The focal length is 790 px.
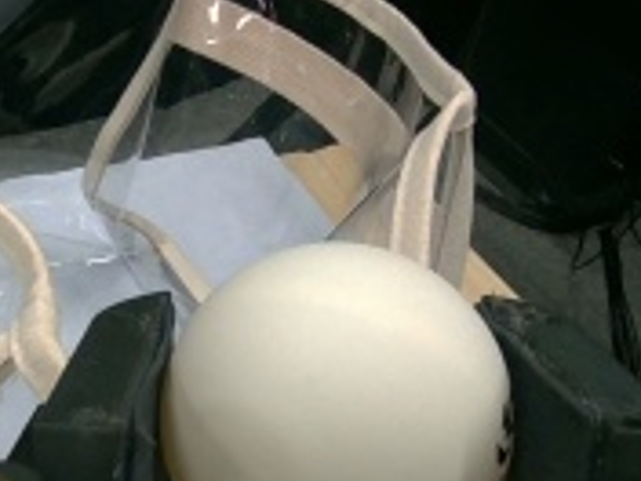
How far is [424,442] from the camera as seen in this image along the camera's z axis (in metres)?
0.078

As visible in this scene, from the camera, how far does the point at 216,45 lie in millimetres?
348

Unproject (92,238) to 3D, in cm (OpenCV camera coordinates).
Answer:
(-12.5, -0.1, 42.7)

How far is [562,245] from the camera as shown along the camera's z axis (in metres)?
1.623

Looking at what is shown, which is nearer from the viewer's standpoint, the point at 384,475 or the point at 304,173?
the point at 384,475

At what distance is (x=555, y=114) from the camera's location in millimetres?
1566

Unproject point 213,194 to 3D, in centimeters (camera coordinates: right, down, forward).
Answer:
(-6.7, -2.7, 48.7)

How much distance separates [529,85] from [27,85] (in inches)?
52.56

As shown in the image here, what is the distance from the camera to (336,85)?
13.10 inches

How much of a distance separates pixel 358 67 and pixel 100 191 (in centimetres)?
15.1

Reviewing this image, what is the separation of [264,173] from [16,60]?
218 mm

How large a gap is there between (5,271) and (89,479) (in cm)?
35.7

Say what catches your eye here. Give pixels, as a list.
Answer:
- cream ball (336, 420)

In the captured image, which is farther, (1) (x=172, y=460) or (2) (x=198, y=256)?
(2) (x=198, y=256)

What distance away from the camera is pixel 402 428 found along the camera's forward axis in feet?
0.256

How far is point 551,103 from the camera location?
5.101 feet

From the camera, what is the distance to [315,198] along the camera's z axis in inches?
20.04
